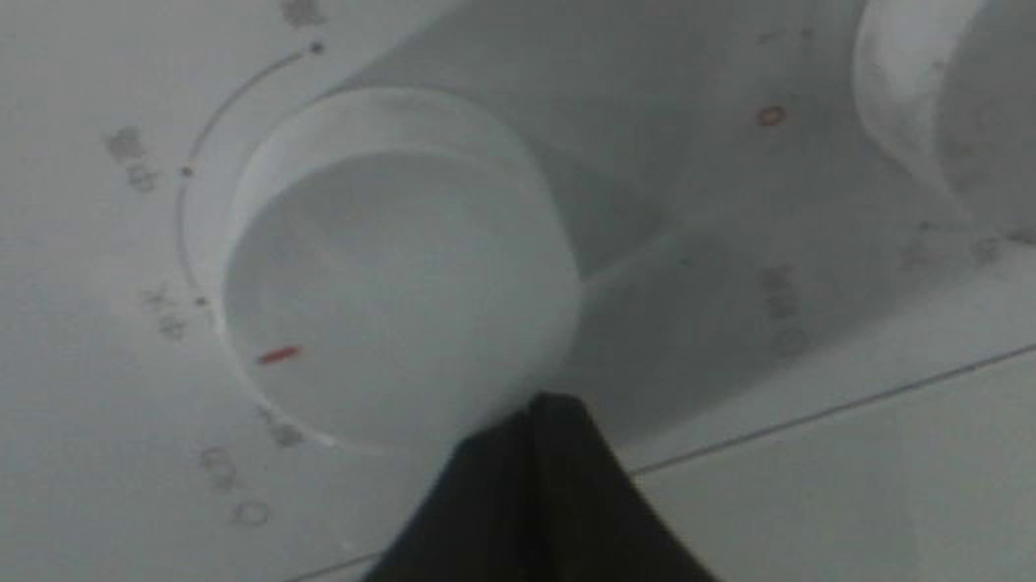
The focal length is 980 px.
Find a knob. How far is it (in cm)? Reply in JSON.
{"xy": [392, 274], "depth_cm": 9.8}
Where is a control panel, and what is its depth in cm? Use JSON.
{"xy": [69, 97], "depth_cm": 10.2}
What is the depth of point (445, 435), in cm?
10.6
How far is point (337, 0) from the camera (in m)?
0.101
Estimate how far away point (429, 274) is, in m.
0.098
